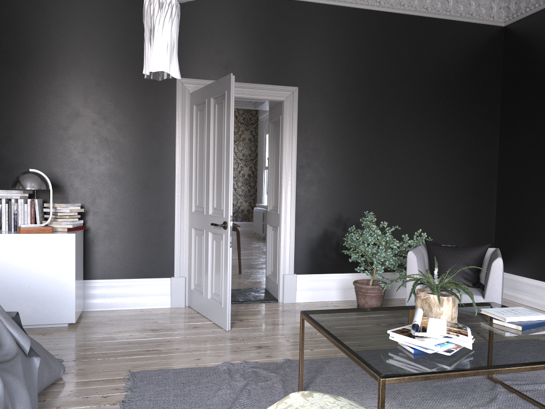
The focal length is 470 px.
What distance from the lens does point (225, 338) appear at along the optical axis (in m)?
4.20

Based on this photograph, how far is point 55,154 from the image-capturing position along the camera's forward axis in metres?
4.94

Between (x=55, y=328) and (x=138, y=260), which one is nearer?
(x=55, y=328)

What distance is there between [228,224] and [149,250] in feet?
4.29

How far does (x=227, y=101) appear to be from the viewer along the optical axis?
4406mm

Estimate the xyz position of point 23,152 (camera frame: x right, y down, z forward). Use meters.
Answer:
(-2.54, -0.53, 4.86)

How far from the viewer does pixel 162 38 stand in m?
2.23

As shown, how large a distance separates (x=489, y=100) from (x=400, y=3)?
1.73 meters

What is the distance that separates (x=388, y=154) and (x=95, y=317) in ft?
12.6

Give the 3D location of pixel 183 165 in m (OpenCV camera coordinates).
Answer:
(-0.99, -0.43, 5.26)

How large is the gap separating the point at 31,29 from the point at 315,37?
3043 mm

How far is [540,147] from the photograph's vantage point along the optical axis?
5614 mm

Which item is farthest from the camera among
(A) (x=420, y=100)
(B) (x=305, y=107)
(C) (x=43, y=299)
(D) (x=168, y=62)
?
(A) (x=420, y=100)

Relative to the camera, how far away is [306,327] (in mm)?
4601

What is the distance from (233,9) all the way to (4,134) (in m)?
2.77

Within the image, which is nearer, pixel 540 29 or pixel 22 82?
pixel 22 82

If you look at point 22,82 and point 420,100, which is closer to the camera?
point 22,82

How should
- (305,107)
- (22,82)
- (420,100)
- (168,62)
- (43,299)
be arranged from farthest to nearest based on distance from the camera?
(420,100) > (305,107) > (22,82) > (43,299) > (168,62)

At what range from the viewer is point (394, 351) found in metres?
2.26

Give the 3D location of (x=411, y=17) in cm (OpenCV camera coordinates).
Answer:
(171, -231, 590)

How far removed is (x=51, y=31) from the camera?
4.89m

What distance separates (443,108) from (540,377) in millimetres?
3622

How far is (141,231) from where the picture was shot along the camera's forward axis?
204 inches
